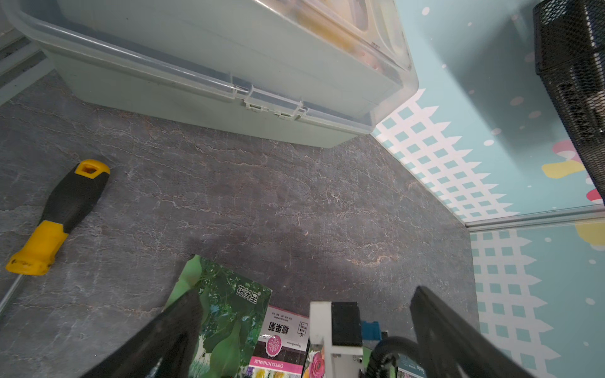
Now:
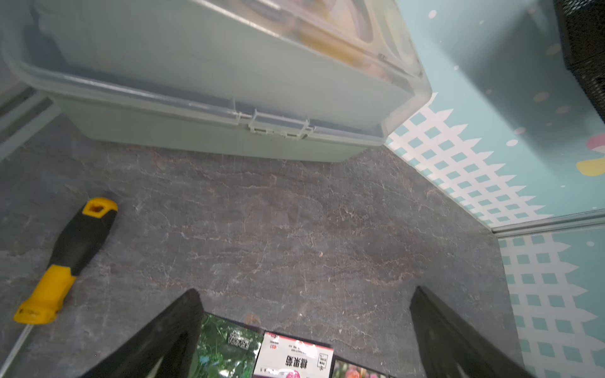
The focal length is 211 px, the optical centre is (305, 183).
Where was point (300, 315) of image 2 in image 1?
[283, 286]
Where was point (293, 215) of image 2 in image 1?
[281, 195]
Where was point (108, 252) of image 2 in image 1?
[99, 214]
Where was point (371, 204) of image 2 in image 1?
[356, 190]
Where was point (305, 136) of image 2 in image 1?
[298, 117]
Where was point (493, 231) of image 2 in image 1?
[466, 226]
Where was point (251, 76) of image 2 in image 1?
[249, 52]
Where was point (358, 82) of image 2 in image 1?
[351, 68]
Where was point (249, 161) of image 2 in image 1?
[241, 139]
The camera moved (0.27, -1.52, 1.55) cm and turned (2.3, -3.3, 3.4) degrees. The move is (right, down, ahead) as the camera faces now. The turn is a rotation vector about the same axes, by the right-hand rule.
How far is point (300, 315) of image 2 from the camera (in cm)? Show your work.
In image 1: (283, 286)
Lens distortion: small, but non-square pixels can throw off triangulation
Estimated depth: about 31.2 cm
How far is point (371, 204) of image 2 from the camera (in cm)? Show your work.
In image 1: (356, 190)
Lens distortion: small
Without the rotation = (356, 190) rotated by (-2.3, 3.3, -3.4) degrees = (370, 195)
Shift in y = 195 - 204 = -9 px, too small to triangulate
Estimated depth: about 47.0 cm
